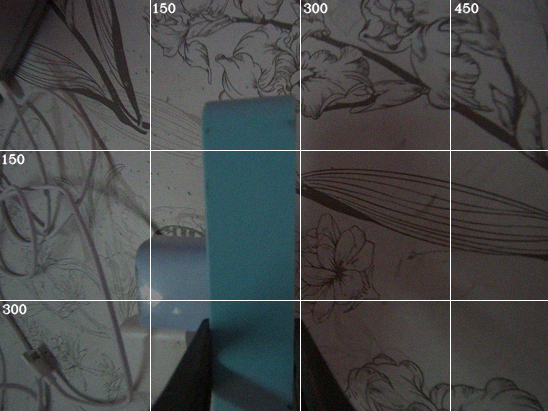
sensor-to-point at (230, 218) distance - 7.7 centimetres
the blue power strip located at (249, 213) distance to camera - 7.6 centimetres
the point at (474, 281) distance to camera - 13.8 centimetres
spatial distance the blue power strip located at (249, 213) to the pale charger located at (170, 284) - 6.2 centimetres
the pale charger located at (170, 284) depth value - 10.8 centimetres
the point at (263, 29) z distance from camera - 15.5 centimetres
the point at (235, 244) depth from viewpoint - 7.8 centimetres
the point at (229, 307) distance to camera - 8.1 centimetres
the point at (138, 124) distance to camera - 17.7 centimetres
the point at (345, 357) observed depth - 15.3 centimetres
